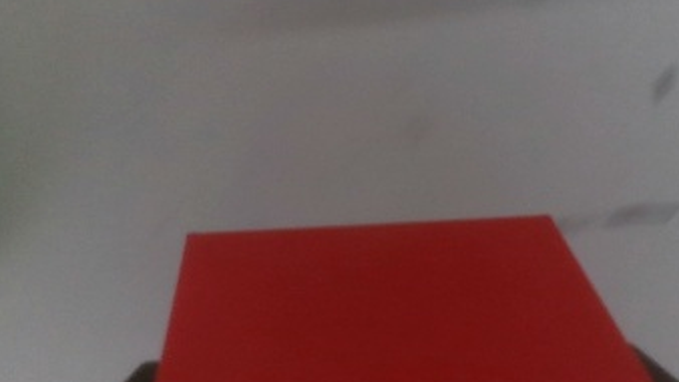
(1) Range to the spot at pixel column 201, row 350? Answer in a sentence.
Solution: The photo places the spot at pixel column 201, row 350 at a depth of 9.4 cm.
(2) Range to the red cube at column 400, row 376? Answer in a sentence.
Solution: The photo places the red cube at column 400, row 376 at a depth of 8.7 cm.
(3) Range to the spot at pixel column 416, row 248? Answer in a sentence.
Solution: The photo places the spot at pixel column 416, row 248 at a depth of 11.3 cm.
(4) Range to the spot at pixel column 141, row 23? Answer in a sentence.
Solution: The photo places the spot at pixel column 141, row 23 at a depth of 17.2 cm.
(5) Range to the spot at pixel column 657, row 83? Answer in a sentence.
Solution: The photo places the spot at pixel column 657, row 83 at a depth of 19.0 cm.
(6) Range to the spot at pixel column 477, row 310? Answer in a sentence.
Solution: The photo places the spot at pixel column 477, row 310 at a depth of 9.9 cm.
